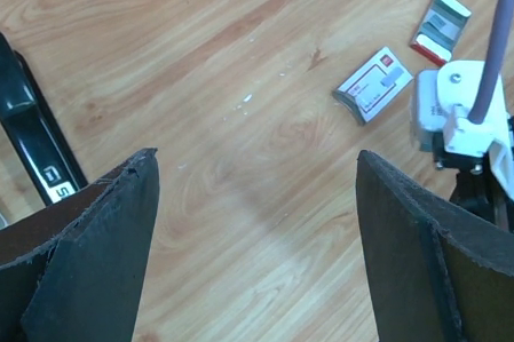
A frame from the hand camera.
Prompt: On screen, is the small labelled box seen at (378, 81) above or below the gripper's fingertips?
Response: Above

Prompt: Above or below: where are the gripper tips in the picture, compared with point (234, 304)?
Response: Above

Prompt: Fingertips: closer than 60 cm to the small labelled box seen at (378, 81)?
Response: Yes

